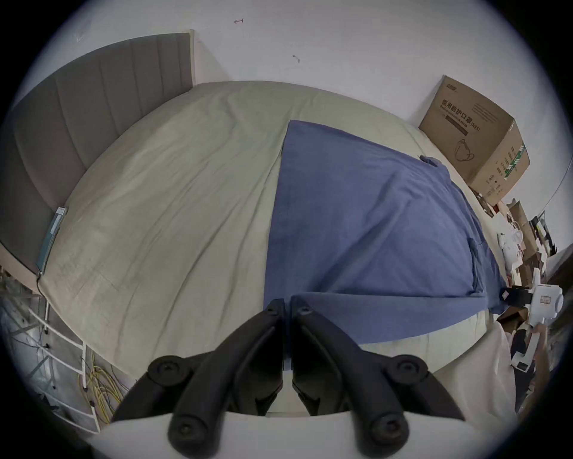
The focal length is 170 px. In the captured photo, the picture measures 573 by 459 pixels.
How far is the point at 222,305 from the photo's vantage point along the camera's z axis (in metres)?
0.154

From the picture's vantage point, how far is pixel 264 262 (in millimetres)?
186

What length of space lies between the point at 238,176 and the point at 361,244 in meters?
0.207

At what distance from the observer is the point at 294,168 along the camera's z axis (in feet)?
0.904

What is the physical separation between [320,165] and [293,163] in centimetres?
5.1

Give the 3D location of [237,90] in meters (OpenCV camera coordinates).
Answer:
(-0.211, -0.592, 0.542)

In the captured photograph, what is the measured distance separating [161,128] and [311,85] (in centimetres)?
84.2

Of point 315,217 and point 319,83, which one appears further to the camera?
point 319,83

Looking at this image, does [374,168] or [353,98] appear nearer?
[374,168]

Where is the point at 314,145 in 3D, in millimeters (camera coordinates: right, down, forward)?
(58, -179, 327)

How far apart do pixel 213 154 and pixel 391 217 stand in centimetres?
33.6

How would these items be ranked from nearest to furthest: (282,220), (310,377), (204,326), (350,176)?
(310,377) < (204,326) < (282,220) < (350,176)

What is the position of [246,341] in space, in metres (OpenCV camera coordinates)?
(-0.018, 0.048, 0.063)

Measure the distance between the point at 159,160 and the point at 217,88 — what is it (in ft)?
2.021

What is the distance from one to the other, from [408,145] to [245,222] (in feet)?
2.175

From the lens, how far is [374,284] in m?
0.188

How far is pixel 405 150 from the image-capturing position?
439 millimetres

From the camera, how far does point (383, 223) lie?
23.9 centimetres

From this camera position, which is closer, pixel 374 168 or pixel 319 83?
pixel 374 168

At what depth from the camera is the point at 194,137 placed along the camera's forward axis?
0.304 m

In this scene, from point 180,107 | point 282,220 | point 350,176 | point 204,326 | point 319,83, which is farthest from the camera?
point 319,83

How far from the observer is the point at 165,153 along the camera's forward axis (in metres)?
0.269

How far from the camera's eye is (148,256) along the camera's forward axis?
0.164 meters
